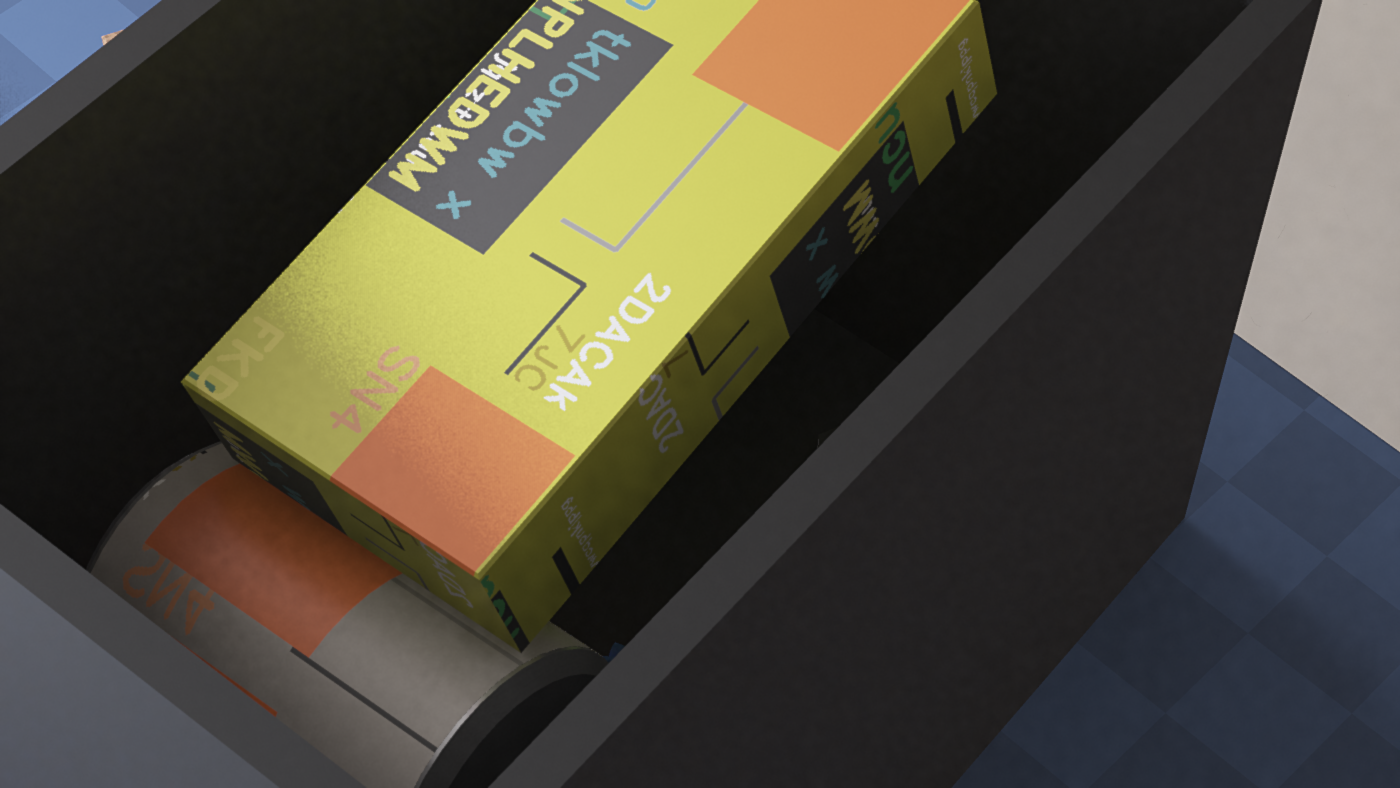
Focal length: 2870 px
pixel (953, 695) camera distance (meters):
0.728
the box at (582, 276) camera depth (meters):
0.620
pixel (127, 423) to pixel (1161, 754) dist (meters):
0.293
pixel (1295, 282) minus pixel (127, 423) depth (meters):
0.980
